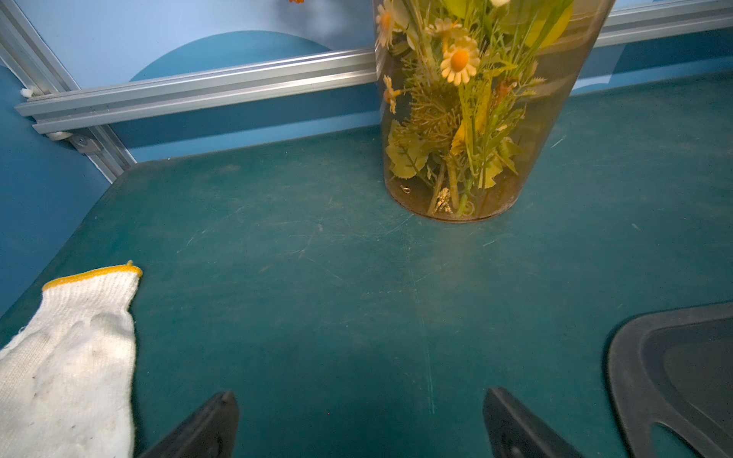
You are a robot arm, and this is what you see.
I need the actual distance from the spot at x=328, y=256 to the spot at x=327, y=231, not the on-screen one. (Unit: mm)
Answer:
30 millimeters
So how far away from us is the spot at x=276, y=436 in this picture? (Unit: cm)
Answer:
14.4 centimeters
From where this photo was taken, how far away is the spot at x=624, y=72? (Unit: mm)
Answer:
377 millimeters
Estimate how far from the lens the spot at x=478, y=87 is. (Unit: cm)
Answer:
15.8 centimeters
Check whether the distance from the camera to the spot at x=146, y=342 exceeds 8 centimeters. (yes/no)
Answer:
yes
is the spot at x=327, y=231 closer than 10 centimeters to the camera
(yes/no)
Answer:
no
